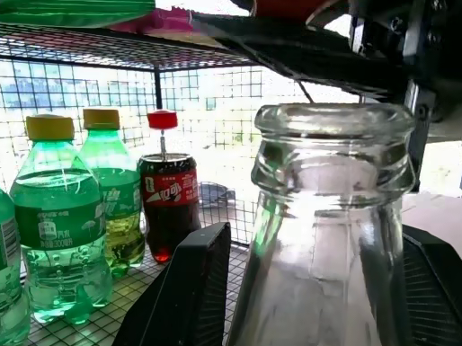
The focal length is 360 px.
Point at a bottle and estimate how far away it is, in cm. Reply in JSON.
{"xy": [59, 212], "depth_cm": 25.1}
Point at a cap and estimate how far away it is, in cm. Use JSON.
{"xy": [43, 127], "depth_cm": 25.7}
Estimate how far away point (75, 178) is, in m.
0.267
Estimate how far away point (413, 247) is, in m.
0.080
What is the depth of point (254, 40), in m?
0.113
